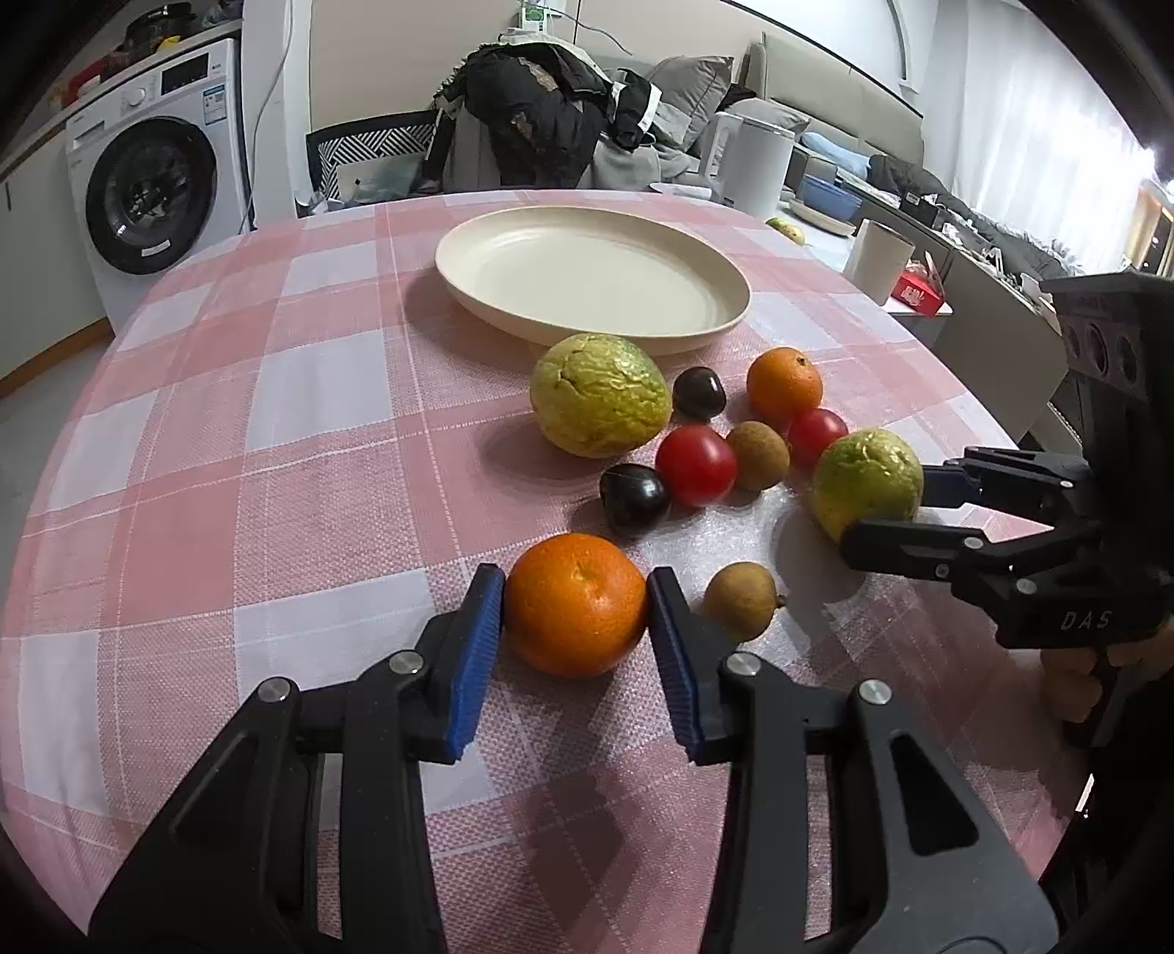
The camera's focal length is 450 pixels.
Q: Could you tell me whether the mottled green fruit at pixel 601,398 would fit into a gap 0.036 meters wide? (Y/N)
A: N
